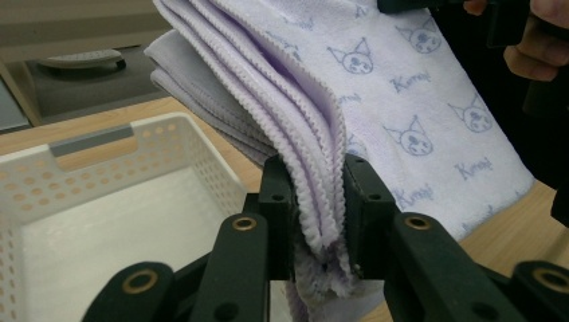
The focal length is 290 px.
Q: Looking at this photo, what's the depth of pixel column 254, row 244 in mm? Roughly is fine.
A: 62
Q: Next: depth of pixel column 126, row 117 minus depth of the basket at pixel column 101, row 201. (in mm) Roughly is fine.
A: 129
Q: Which of pixel column 110, row 207 or the towel at pixel column 322, row 195 is the shorter distance from the camera?
A: towel at pixel column 322, row 195
Q: Is pixel column 273, row 211 or pixel column 188, row 125 the nearer one?
A: pixel column 273, row 211
Q: In this image, is pixel column 397, row 152 over 200 mm away from the camera? Write 1 for yes and 0 for no.
A: 0
